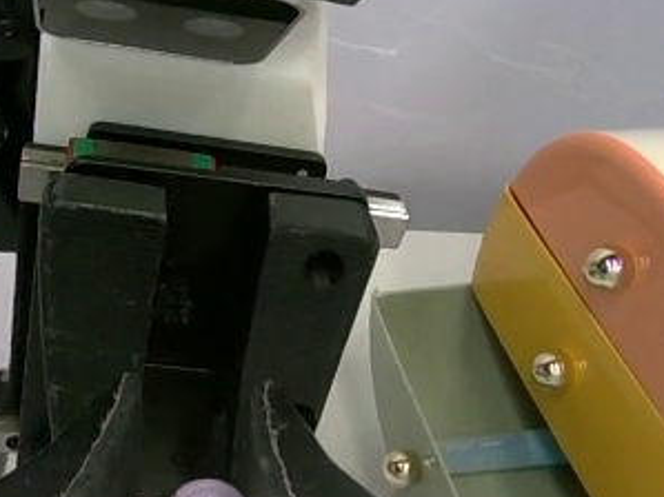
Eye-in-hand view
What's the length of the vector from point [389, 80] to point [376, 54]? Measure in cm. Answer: 2.8 centimetres
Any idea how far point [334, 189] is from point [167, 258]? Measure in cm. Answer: 3.2 centimetres
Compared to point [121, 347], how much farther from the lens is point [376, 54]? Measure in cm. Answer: 55.1 centimetres
